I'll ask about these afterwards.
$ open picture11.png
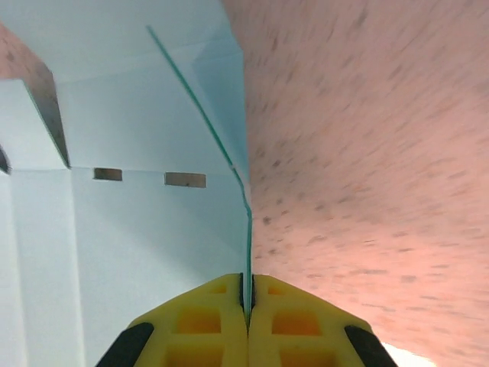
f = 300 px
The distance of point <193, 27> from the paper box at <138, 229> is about 109 mm.
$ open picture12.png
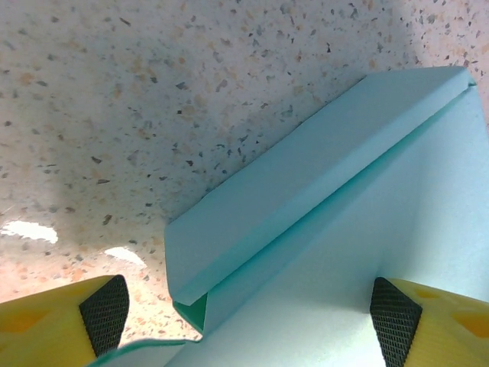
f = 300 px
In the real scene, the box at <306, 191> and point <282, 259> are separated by 19 mm, point to point.
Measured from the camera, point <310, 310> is 82 mm away.
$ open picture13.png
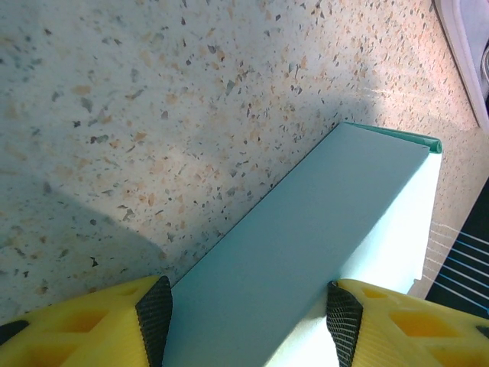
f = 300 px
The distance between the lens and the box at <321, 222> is 100 mm.
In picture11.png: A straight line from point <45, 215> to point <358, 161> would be 178 mm long.
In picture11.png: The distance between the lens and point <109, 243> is 166 mm.
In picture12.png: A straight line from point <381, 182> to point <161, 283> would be 91 mm long.
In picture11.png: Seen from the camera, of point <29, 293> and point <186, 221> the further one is point <29, 293>.
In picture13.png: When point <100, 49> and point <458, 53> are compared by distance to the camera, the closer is point <100, 49>.
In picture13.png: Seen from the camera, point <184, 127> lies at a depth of 84 mm.
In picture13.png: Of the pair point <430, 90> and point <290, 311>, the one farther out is point <430, 90>.
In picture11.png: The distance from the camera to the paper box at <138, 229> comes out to 161 mm.
